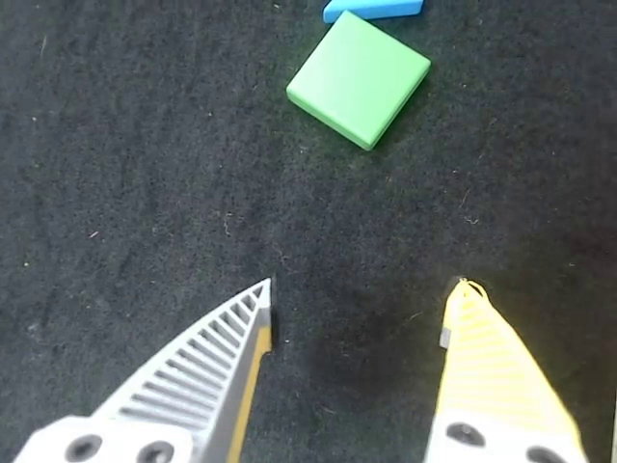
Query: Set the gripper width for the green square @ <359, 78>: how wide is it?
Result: 3.6 cm or so.
